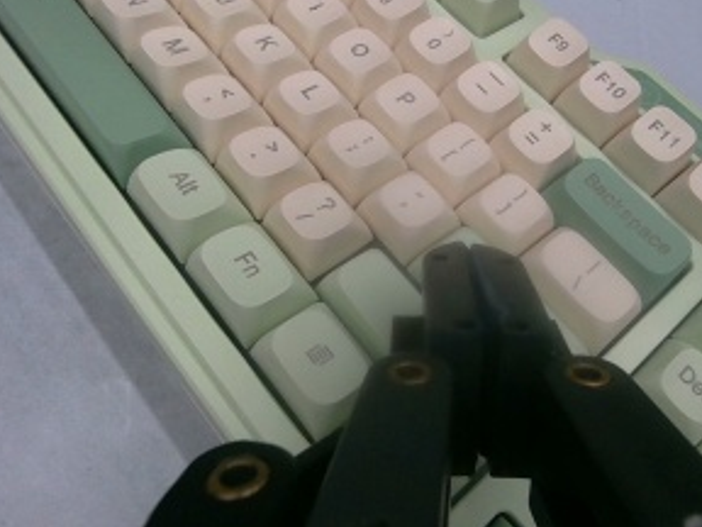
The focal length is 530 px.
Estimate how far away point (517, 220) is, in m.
0.121
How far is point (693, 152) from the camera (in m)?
0.137
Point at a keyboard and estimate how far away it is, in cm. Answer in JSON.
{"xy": [274, 132], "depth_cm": 12.0}
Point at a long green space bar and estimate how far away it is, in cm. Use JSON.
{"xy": [127, 128], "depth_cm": 11.4}
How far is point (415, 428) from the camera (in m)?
0.061
